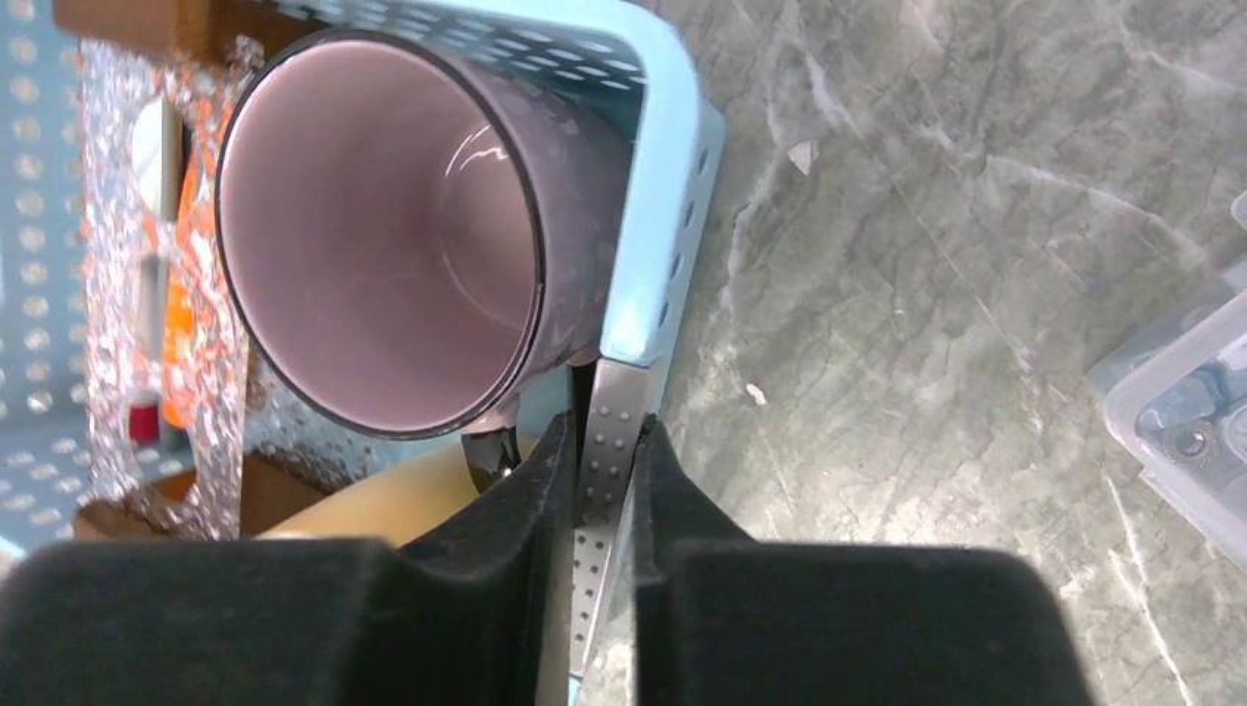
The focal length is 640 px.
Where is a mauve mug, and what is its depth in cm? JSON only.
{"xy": [422, 183], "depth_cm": 19.7}
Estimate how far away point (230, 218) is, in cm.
15.0
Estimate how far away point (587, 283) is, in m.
0.143
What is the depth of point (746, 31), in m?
0.188
